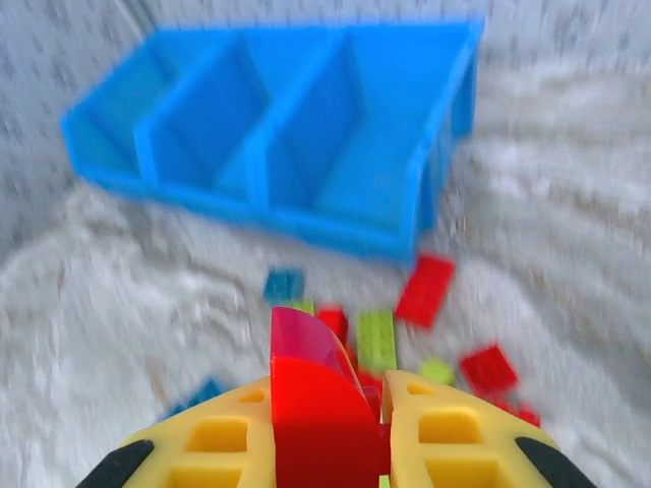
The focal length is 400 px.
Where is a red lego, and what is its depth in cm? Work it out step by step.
Location: (423, 294)
Opposite edges: (411, 323), (440, 257)
Size in the image = √((440 − 411)² + (323 − 257)²) = 72 px
Actual size ≈ 6.4 cm
Distance = focal length × actual size / size in the image = 400 × 6.4 / 72 = 35.6 cm
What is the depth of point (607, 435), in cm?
26.4
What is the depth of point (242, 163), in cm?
52.1
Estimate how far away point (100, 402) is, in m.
0.377
